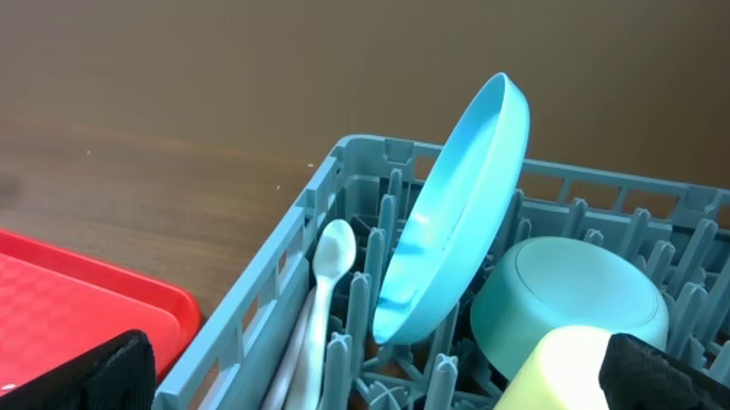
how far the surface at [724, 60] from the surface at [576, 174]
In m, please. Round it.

0.25 m

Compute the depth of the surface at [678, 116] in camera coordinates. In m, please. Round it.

0.54 m

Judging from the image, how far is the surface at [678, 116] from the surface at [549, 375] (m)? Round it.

0.49 m

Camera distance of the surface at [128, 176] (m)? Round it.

0.57 m

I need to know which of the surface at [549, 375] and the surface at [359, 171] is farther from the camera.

the surface at [359, 171]

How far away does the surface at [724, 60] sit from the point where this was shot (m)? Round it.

0.50 m

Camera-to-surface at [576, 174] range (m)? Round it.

0.43 m

